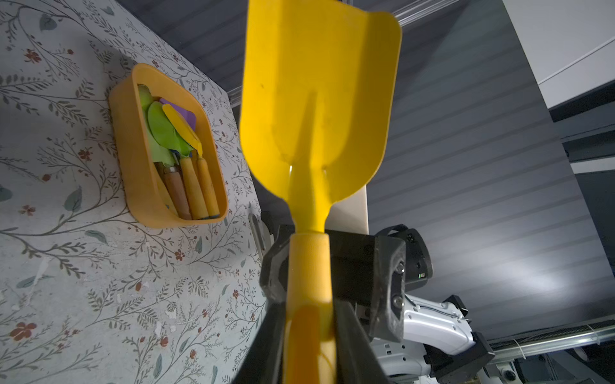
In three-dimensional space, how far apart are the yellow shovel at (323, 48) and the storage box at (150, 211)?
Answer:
11.5 inches
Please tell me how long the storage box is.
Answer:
9.4 inches
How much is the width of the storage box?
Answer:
6.5 inches
